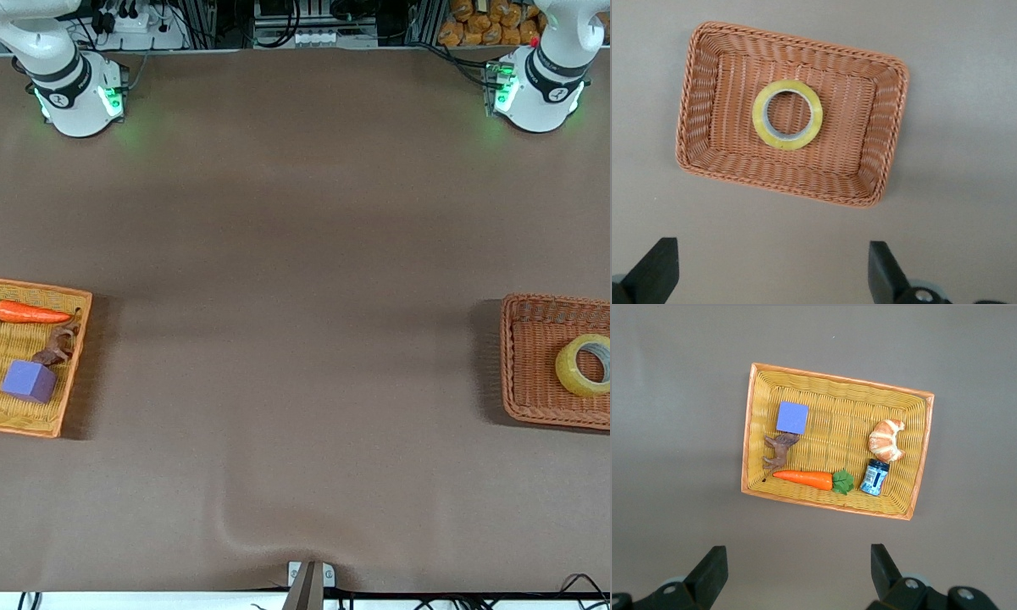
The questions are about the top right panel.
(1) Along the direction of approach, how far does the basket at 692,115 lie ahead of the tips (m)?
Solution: Approximately 0.377 m.
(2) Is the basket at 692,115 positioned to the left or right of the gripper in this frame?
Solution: Looks like left.
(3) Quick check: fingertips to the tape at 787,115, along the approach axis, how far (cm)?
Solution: Roughly 41.2 cm.
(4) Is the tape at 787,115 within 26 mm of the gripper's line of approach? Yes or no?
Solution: no
